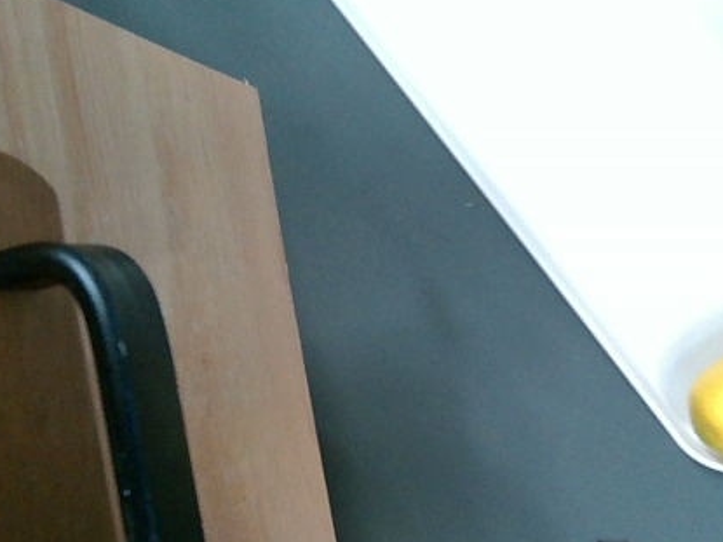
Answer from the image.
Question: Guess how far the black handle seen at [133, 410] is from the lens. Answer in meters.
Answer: 0.114

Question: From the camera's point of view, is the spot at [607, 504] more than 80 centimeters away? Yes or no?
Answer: no

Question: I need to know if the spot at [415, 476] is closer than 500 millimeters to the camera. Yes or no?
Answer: yes

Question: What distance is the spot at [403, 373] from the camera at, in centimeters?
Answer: 39.0

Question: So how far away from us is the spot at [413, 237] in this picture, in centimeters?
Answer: 38.6

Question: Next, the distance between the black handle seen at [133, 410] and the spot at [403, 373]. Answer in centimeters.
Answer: 28.6

